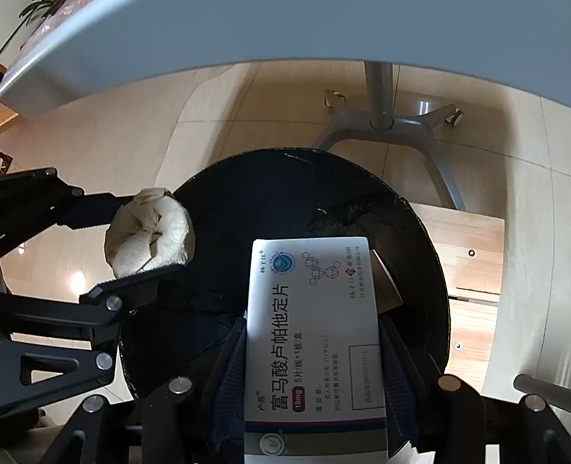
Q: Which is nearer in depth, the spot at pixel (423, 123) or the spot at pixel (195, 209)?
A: the spot at pixel (195, 209)
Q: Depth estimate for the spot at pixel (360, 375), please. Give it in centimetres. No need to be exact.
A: 10 centimeters
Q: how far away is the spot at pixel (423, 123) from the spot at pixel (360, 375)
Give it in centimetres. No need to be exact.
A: 76 centimeters
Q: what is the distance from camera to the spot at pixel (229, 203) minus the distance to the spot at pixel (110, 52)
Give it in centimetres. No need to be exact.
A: 16 centimeters
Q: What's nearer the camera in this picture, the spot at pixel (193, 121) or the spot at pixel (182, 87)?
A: the spot at pixel (182, 87)
